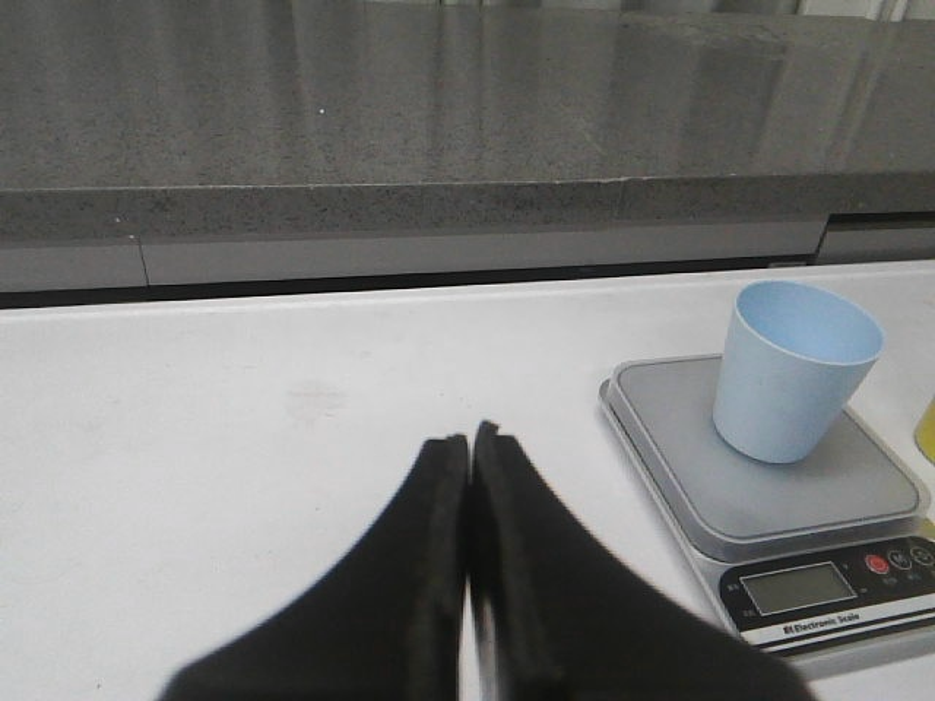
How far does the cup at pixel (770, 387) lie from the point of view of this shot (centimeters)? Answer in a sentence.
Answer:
The estimated depth of the cup at pixel (770, 387) from the camera is 37.4 cm.
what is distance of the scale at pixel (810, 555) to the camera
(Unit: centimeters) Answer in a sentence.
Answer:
The scale at pixel (810, 555) is at a depth of 37.9 cm.
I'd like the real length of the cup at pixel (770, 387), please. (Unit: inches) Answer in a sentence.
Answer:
Measured along its longest side, the cup at pixel (770, 387) is about 4.0 in.
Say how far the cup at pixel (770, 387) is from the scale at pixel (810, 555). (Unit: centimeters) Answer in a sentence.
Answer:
From the cup at pixel (770, 387) to the scale at pixel (810, 555) it is 9.1 cm.
